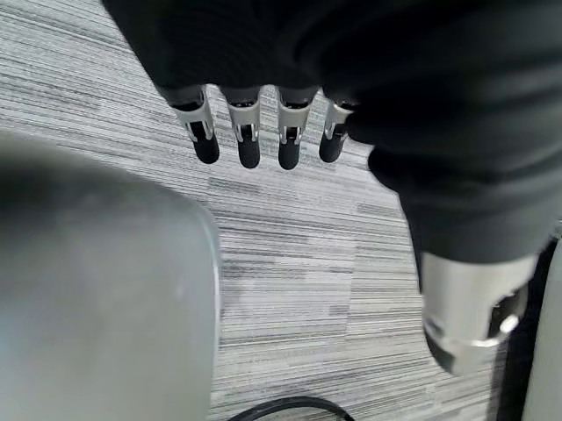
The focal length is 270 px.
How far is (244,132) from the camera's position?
160 millimetres

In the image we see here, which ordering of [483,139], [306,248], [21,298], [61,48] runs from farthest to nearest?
[306,248], [61,48], [21,298], [483,139]

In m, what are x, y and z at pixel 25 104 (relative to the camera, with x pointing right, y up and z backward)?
(-0.475, 0.221, -0.497)

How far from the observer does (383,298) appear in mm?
867

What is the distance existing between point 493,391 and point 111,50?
1723 millimetres

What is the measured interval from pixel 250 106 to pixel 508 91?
115mm

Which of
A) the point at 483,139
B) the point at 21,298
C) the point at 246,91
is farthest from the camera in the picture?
the point at 21,298

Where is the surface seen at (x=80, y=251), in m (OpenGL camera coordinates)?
(-0.116, -0.014, -0.156)

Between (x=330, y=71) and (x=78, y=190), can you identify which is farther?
(x=78, y=190)

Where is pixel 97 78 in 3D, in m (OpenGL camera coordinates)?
(-0.368, 0.289, -0.538)

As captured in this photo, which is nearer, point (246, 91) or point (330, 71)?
point (330, 71)

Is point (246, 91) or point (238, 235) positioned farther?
point (238, 235)

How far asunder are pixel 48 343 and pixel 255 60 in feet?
0.60

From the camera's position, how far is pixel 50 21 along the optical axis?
501 millimetres

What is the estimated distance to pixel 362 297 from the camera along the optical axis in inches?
32.78

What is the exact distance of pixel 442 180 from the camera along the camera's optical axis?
0.06m

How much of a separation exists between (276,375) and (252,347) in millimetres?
113

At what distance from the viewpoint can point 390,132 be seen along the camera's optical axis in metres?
0.06

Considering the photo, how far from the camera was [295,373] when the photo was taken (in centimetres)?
75.7

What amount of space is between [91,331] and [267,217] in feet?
1.76

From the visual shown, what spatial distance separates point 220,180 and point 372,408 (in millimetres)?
849

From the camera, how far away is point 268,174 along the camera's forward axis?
26.61 inches

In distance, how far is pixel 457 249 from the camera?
6.7 cm
